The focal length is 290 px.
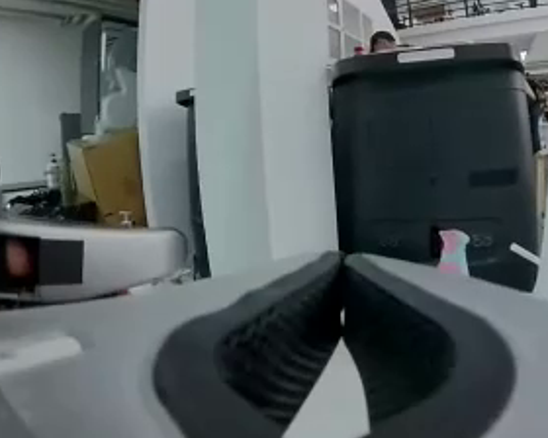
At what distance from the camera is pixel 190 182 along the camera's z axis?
1.33 meters

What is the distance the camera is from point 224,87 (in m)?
0.55

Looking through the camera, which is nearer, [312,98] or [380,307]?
[380,307]

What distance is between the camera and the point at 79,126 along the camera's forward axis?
10.320 feet

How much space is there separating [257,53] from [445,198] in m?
0.54

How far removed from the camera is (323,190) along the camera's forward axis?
0.71 metres

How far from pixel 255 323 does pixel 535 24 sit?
6.30 metres

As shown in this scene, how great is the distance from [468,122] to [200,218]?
1.08m

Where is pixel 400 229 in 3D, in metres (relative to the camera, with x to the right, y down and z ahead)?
(0.314, 0.040, 0.727)

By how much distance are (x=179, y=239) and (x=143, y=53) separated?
55.20 inches

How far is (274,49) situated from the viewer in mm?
508

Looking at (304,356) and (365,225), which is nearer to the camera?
(304,356)

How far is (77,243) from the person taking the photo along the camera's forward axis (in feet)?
0.39

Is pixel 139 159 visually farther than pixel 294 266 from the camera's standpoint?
Yes

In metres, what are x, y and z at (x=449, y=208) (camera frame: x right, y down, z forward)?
(0.416, -0.004, 0.649)

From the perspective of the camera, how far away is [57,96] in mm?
3062

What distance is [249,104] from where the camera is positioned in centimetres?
52.4

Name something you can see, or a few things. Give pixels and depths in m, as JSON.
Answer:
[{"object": "spray bottle", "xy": [453, 251], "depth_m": 0.460}]
